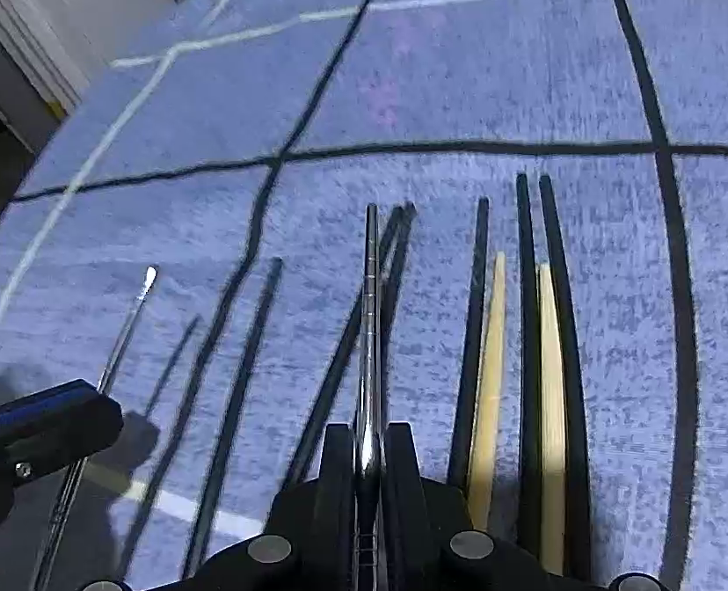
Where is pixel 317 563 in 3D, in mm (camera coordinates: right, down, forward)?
(-7, 40, 74)

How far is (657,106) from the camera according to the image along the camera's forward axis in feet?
0.63

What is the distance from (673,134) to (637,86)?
35mm

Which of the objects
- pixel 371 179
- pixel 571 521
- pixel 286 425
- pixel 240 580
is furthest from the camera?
pixel 371 179

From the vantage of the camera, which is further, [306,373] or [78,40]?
[78,40]

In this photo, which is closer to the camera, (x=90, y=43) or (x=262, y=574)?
(x=262, y=574)

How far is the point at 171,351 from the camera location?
0.20 m

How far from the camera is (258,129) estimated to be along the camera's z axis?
0.881 feet

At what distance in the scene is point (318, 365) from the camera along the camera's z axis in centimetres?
17.7

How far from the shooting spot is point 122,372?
0.20m

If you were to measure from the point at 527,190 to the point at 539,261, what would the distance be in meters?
0.03

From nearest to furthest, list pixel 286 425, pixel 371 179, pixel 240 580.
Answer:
1. pixel 240 580
2. pixel 286 425
3. pixel 371 179

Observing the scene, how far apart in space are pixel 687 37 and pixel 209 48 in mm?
317

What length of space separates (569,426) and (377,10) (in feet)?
0.93

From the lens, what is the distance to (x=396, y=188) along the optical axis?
0.21 metres

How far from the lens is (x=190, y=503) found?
16.1cm

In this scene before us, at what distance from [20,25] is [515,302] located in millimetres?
1238

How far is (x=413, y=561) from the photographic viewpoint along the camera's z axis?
74 millimetres

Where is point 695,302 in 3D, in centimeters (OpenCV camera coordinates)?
(10.1, 0.2, 14.4)

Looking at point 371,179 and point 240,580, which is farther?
point 371,179

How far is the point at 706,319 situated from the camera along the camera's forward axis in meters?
0.14

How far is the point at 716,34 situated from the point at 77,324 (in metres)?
0.35

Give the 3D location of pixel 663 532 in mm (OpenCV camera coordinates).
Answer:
(76, 60, 113)
